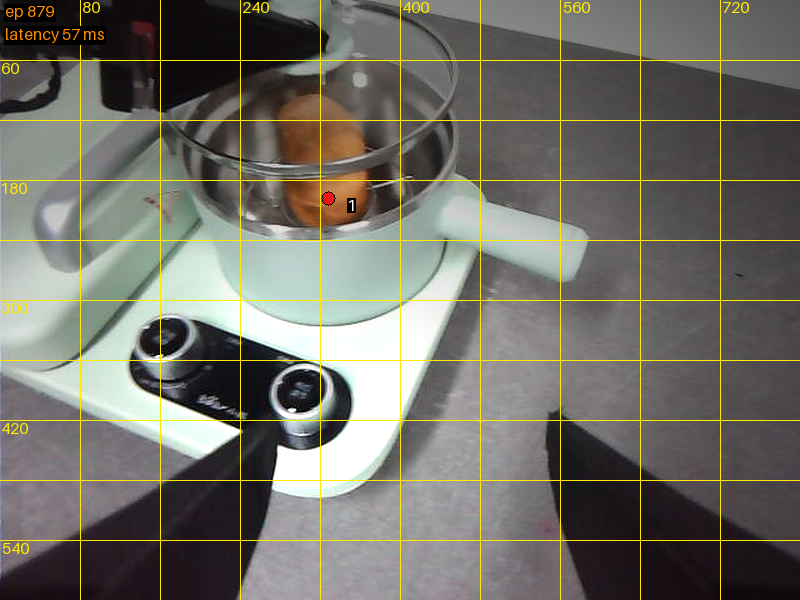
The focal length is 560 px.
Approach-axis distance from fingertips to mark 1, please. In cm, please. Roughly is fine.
about 21 centimetres
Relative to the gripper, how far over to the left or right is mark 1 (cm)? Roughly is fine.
5 centimetres to the left
